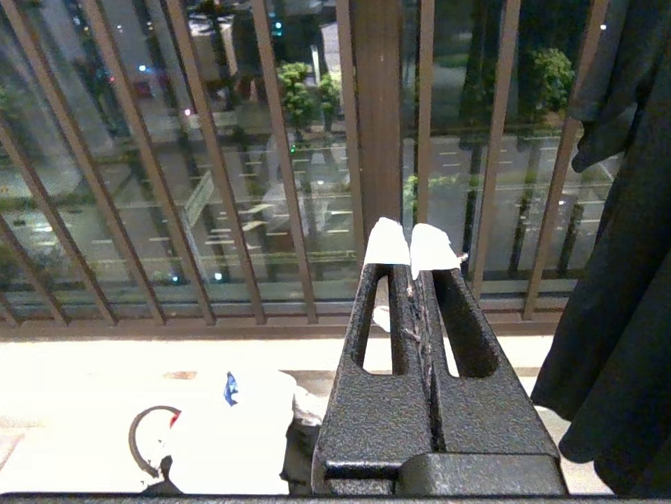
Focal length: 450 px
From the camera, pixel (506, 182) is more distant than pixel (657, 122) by 43 cm.
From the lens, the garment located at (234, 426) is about 78 cm away.
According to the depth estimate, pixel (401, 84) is 71 cm from the camera.
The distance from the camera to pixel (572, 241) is 88 cm.
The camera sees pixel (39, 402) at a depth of 128 cm.
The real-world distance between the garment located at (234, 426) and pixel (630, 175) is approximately 68 cm.
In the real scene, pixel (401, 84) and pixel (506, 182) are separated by 26 cm, point to point.
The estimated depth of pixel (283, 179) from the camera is 86 cm.
